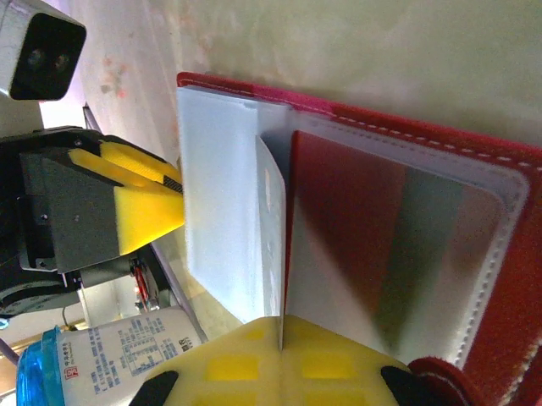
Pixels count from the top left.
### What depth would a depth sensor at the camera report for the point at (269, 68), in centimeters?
10.6

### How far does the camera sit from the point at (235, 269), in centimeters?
13.3

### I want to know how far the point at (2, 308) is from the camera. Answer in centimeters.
28.0

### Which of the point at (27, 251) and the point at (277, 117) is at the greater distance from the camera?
point at (27, 251)

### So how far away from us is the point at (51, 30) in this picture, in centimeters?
15.0

